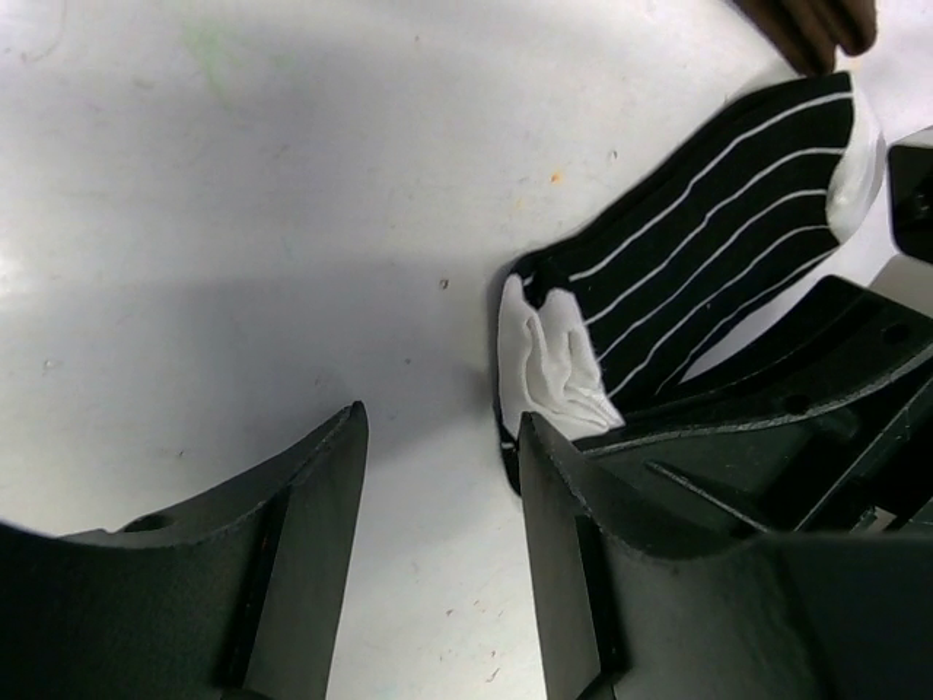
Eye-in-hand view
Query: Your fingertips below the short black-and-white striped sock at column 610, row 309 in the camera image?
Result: yes
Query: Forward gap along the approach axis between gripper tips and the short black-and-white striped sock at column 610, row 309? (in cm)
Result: 4.2
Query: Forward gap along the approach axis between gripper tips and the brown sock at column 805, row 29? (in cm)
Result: 10.4
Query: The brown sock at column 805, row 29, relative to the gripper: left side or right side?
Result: right
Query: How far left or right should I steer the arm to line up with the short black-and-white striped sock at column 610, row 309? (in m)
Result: right 0.050
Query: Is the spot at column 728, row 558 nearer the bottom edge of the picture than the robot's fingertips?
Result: yes
